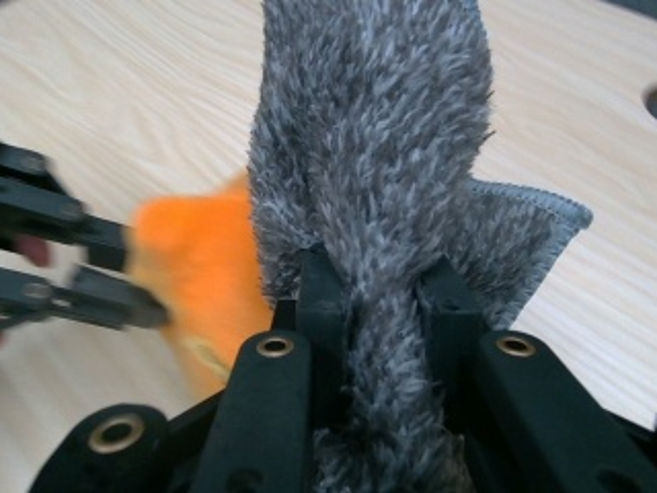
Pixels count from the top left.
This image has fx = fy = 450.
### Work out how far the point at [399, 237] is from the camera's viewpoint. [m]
0.086

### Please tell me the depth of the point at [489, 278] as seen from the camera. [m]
0.119

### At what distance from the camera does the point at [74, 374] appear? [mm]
245

